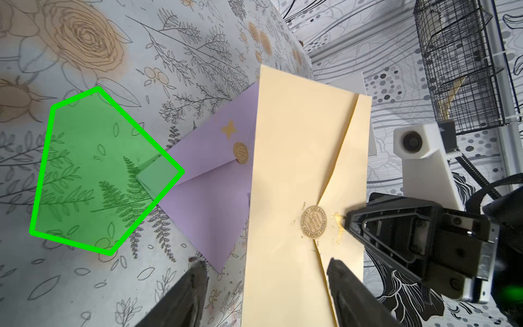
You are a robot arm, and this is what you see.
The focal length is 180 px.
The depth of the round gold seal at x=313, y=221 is 15.2 centimeters.
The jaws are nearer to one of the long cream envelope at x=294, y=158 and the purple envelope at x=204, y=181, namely the long cream envelope.
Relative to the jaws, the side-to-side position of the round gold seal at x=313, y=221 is 4.1 centimeters to the right.
